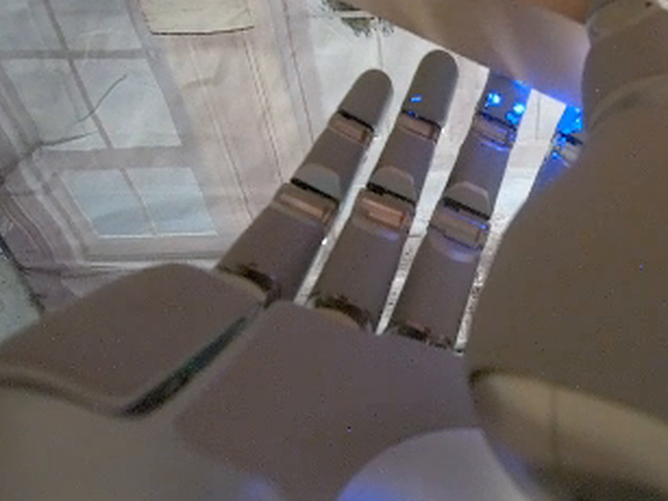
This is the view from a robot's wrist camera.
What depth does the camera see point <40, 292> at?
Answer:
0.920 metres or so.
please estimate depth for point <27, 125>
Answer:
0.717 metres or so.
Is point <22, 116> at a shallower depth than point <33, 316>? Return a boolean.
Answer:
true
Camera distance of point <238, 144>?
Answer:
Maybe 0.676 metres.
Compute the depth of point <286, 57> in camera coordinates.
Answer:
It's about 0.589 metres away.
